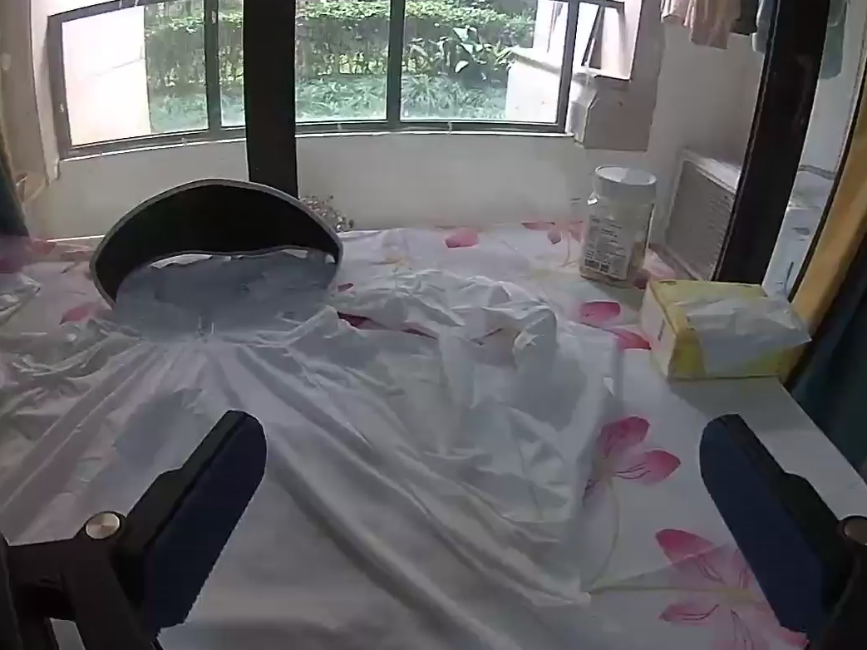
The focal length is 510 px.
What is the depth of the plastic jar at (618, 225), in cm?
53.4
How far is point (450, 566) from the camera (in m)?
0.24
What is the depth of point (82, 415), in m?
0.30
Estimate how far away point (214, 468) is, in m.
0.08
